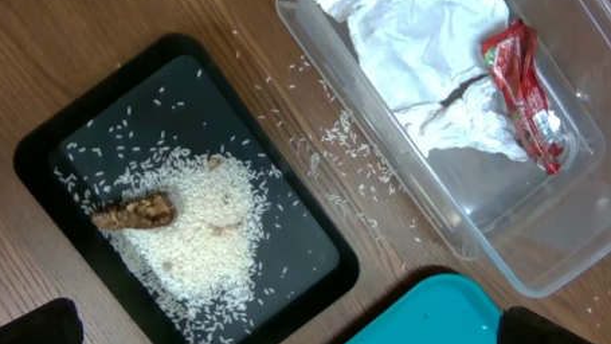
Query: What would a ruler say the black tray at (306, 257) is, lengthwise?
Result: Around 288 millimeters
Query: Looking at the black tray at (306, 257), how wide is it?
Result: Around 198 millimeters
Query: Find the depth of the red wrapper at (509, 47).
Result: Around 381 millimeters
Query: From the camera, how far is the black tray at (306, 257)?
Result: Around 415 millimeters
